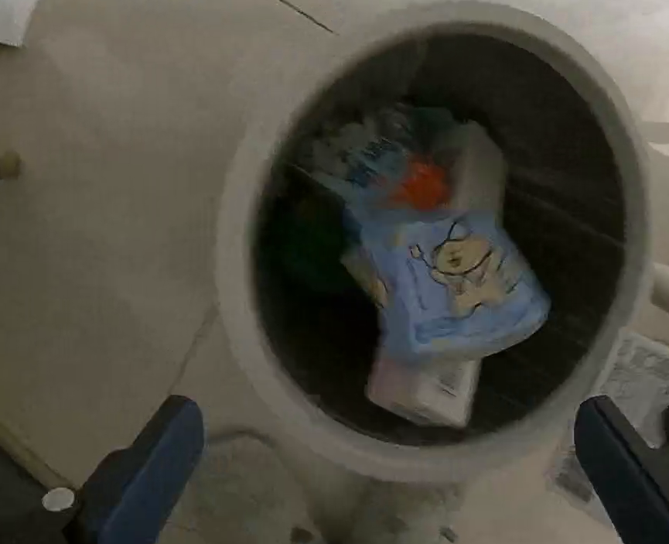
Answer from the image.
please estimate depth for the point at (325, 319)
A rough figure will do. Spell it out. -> three hundred thirty-eight millimetres
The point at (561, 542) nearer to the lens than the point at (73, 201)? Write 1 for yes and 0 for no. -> 0
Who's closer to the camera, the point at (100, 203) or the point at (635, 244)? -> the point at (635, 244)
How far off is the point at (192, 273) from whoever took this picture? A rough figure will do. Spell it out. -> four hundred sixty-eight millimetres
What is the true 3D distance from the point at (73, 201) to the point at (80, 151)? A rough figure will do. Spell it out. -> fifty millimetres
